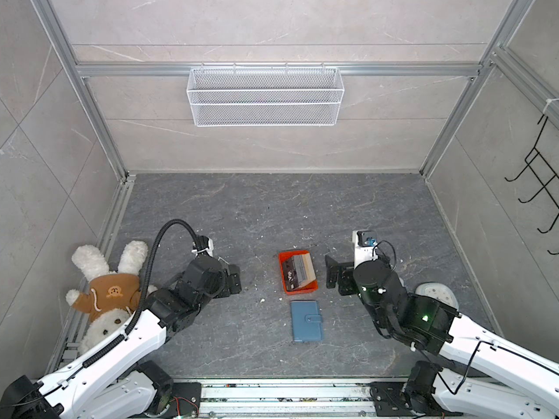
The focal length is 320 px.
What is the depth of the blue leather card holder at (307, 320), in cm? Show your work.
Real size ≈ 11.4 cm
Endpoints: (307, 299), (307, 342)
Size in pixels = 342 − 299 = 43 px
Depth = focal length × real size / size in pixels = 320 × 11.4 / 43 = 84.8 cm
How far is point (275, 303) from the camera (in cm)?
90.5
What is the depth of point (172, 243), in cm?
103.2
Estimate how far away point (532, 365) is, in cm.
45.0
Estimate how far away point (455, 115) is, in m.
1.06
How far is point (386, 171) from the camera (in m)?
1.26
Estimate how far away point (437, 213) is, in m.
1.18
